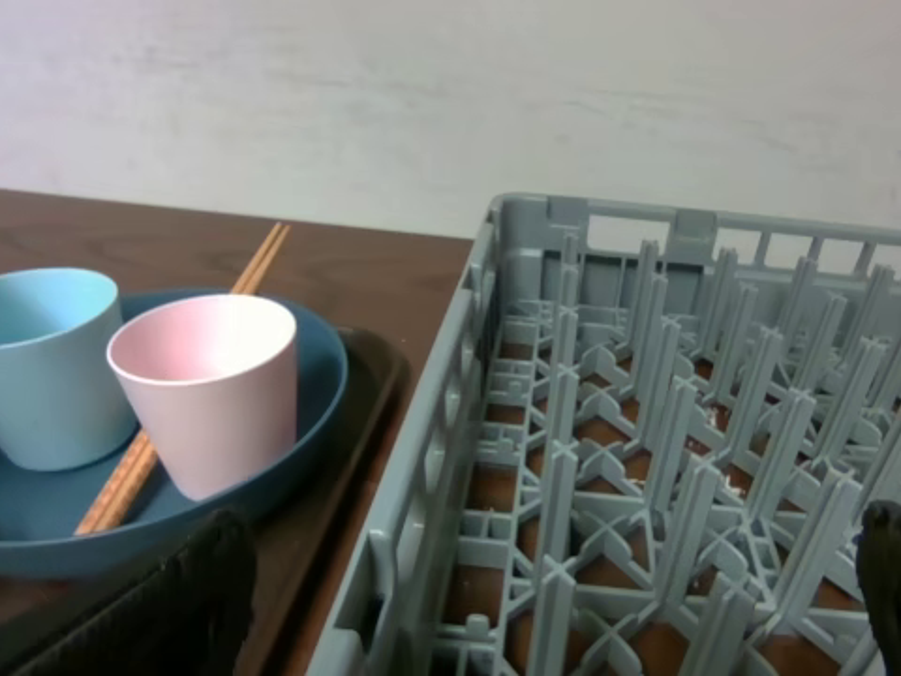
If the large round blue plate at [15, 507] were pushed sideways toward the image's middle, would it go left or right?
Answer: right
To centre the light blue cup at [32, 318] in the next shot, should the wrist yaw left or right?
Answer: left
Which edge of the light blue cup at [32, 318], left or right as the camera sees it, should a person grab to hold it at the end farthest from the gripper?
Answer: left
